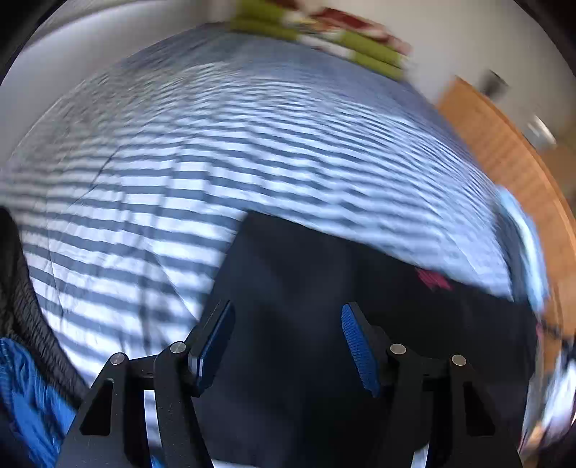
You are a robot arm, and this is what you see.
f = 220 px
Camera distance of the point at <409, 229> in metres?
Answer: The depth is 0.252 m.
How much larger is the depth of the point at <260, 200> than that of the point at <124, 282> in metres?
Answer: About 0.070 m.
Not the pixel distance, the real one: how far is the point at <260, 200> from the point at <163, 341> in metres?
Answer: My estimate is 0.153 m.
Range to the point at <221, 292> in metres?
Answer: Its depth is about 0.161 m.
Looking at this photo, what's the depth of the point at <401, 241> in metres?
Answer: Roughly 0.239 m from the viewpoint.
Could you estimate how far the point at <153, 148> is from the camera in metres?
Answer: Its depth is about 0.210 m.
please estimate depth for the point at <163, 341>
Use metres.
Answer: About 0.133 m.
